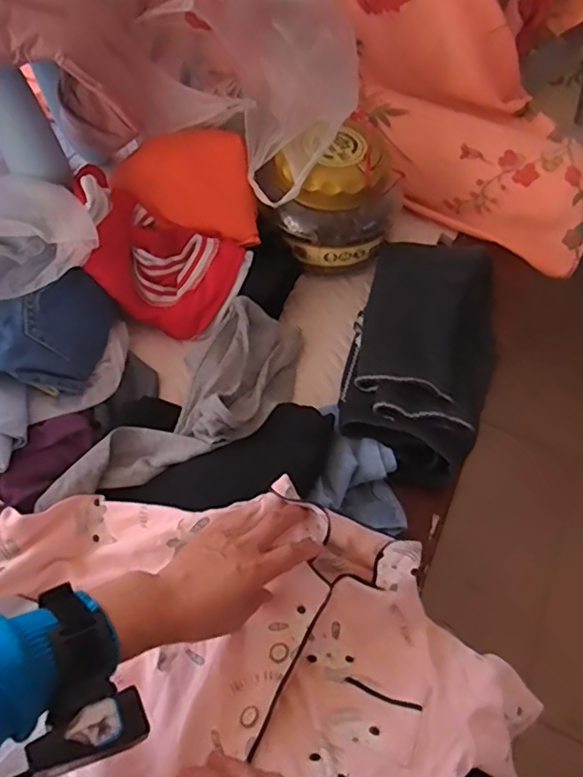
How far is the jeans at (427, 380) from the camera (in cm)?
66.7
